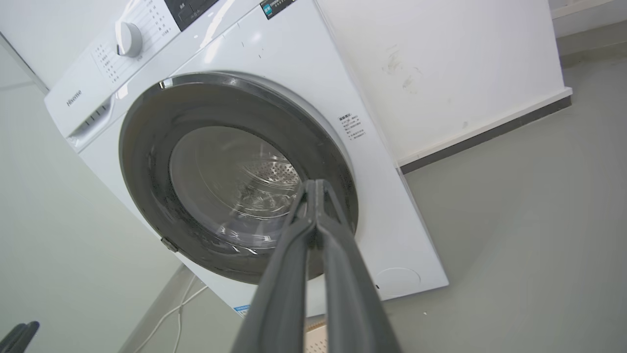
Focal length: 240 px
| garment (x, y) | Garment not visible |
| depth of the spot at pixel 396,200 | 19 inches |
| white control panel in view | True |
